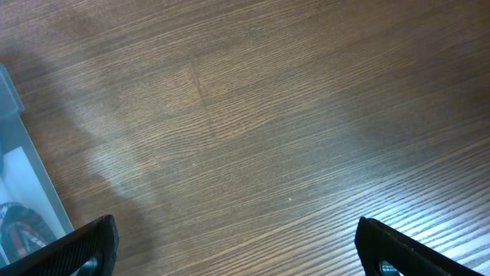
How far are the fingers' ends from the plaid cloth at (26, 233)?
[A] 26.3 centimeters
[B] 14.4 centimeters
Answer:
A
